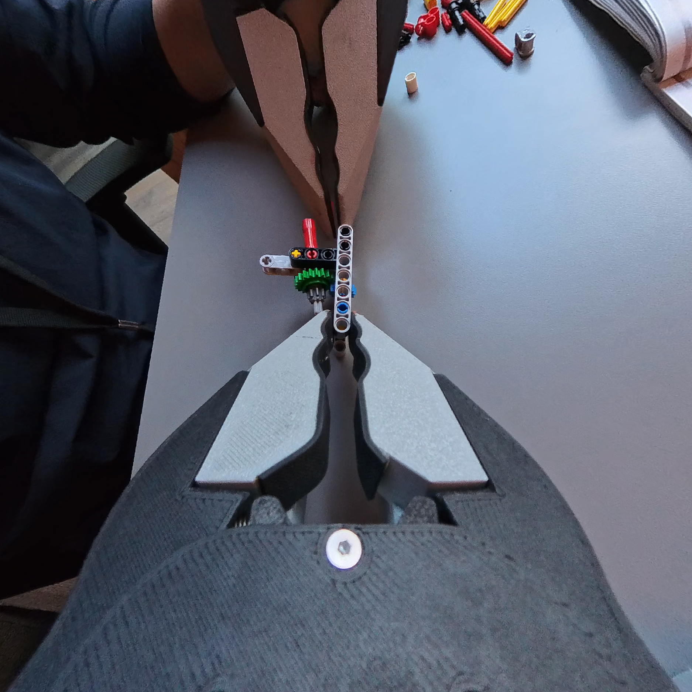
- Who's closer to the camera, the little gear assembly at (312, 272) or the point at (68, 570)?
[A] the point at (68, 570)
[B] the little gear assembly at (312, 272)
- [B] the little gear assembly at (312, 272)
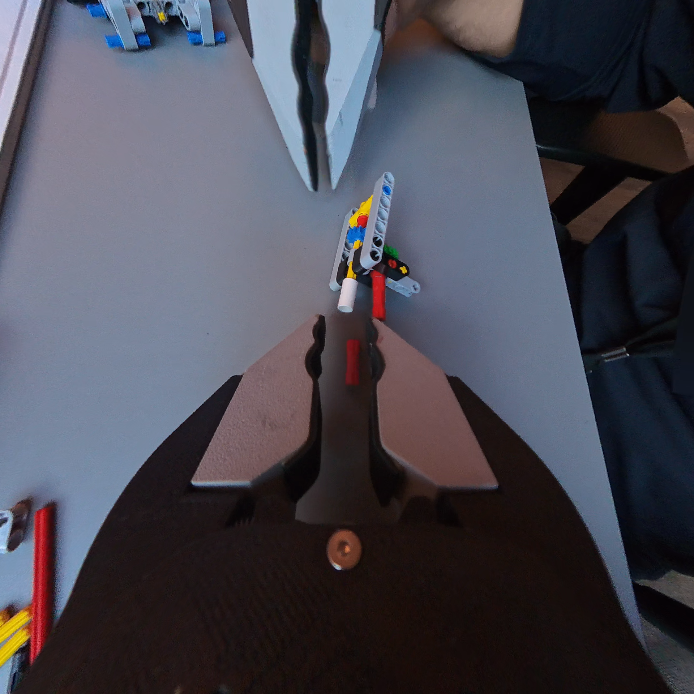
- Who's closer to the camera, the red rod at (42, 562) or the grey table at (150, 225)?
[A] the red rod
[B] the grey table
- [A] the red rod
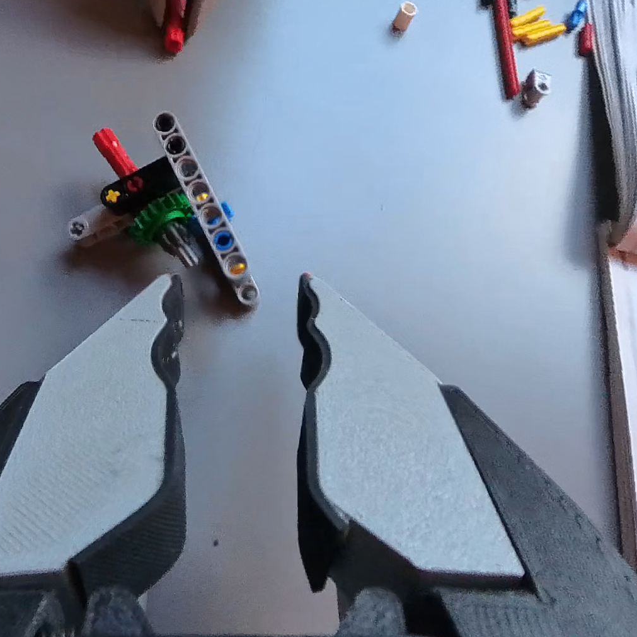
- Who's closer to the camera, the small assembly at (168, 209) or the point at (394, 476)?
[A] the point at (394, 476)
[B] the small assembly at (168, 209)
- [A] the point at (394, 476)
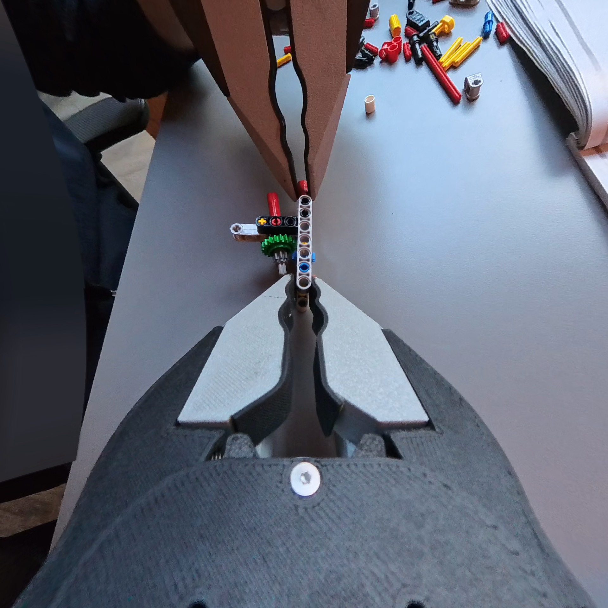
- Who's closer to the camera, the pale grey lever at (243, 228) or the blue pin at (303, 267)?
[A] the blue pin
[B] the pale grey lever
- [A] the blue pin
